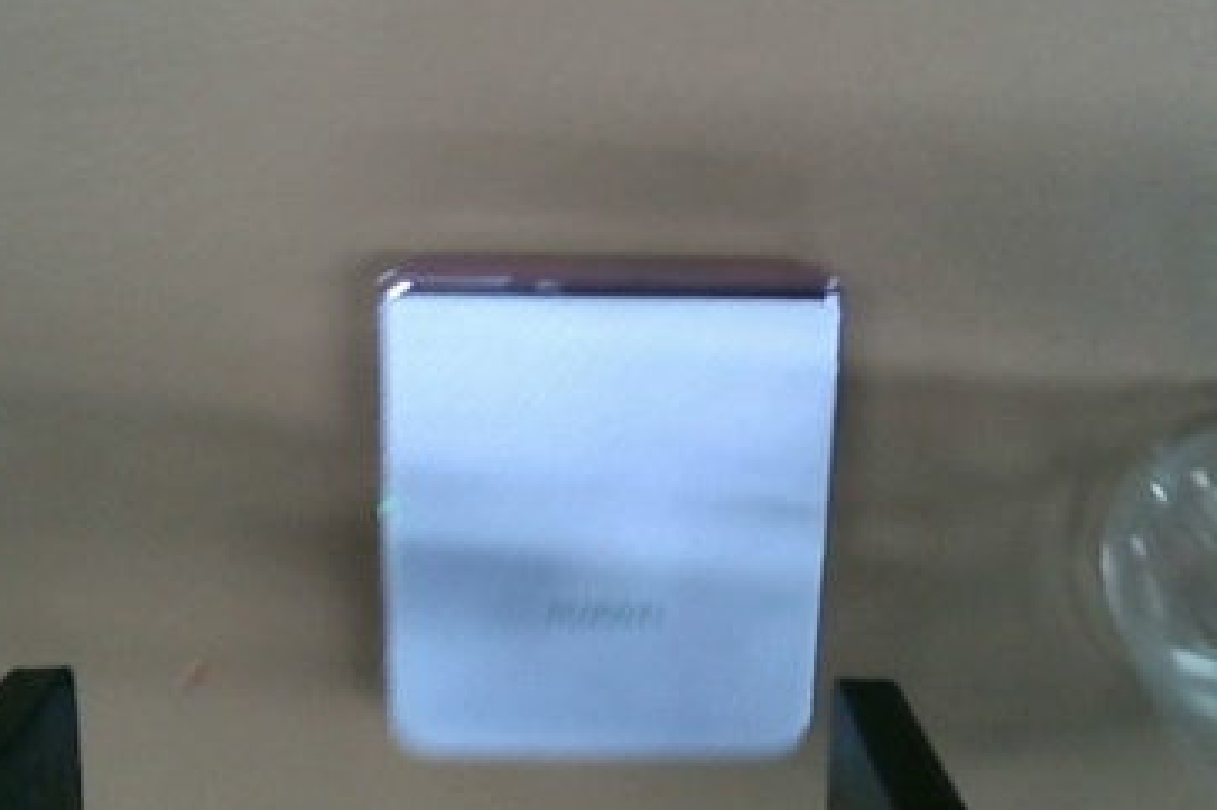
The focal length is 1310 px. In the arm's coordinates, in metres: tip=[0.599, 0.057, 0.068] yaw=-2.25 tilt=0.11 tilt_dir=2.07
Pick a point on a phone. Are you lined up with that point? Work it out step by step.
Phone: at (603, 509)
Spot straight below the gripper: (498, 521)
Error right in the picture ≈ 0.017 m
Error up in the picture ≈ 0.002 m
Picture right, in the arm's axes = (cos(yaw), sin(yaw)) = (cos(-2.25), sin(-2.25)) = (-0.628, -0.778)
Picture up, in the arm's axes = (-sin(yaw), cos(yaw)) = (0.778, -0.628)
Move = error right · picture right + error up · picture up = 0.017 · (-0.628, -0.778) + 0.002 · (0.778, -0.628) = (-0.009, -0.014) m
Target = tip + move = (0.599, 0.057) + (-0.009, -0.014) = (0.590, 0.043) m
Length of the move = √((-0.009)² + (-0.014)²) = 0.017 m
Lined up (within 0.02 m)? 0.017 < 0.02, so yes
